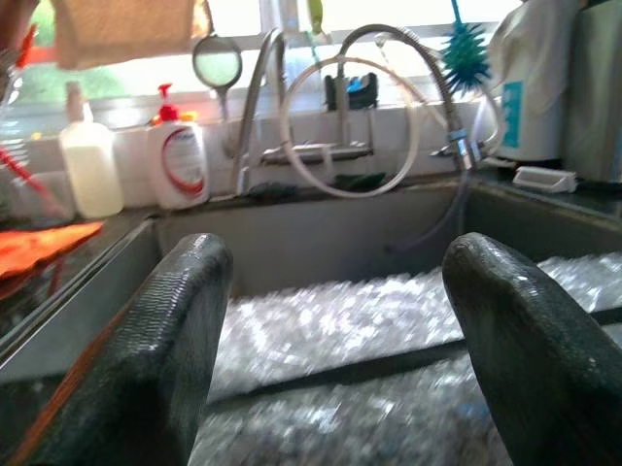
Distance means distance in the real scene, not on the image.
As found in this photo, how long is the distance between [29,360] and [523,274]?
32.3 cm

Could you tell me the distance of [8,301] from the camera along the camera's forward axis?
0.331 metres

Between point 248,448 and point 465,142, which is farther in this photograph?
point 465,142

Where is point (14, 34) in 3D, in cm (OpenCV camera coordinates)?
(-41.3, -27.0, 53.5)

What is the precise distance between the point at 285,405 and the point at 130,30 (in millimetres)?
634

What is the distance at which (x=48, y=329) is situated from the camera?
300mm

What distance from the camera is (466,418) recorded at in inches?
5.99

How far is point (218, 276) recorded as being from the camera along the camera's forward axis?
0.291 feet

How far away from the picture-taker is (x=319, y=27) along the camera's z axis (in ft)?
1.816

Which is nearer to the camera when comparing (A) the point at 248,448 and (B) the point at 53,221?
(A) the point at 248,448

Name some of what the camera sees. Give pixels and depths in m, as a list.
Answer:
- soap bottle (181, 166): 0.596 m
- faucet (258, 88): 0.476 m

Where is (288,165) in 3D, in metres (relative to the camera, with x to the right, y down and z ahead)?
(-0.041, -0.104, 0.625)

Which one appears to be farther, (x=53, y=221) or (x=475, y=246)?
(x=53, y=221)

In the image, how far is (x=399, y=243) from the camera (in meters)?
0.664

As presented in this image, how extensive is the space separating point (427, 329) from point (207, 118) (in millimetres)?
578

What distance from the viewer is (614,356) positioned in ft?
0.186

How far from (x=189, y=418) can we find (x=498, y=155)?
702 millimetres

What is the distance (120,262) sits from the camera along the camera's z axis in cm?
45.7
